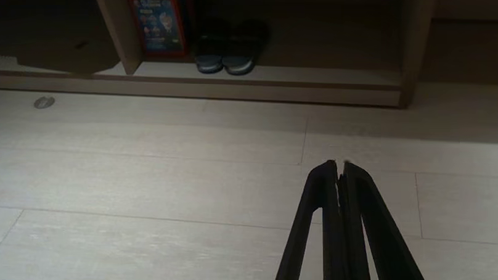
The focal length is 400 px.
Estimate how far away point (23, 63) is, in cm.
121.3
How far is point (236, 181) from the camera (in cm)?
99.1
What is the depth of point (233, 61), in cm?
116.0
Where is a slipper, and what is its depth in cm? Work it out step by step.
Location: (251, 32)
Edge pixels: (230, 39), (259, 54)
Span in pixels = √((259 − 230)² + (54 − 39)²) = 33 px
Real span ≈ 10.2 cm
Distance from the camera = focal length × real span ÷ span in pixels = 400 × 10.2 ÷ 33 = 123.6 cm
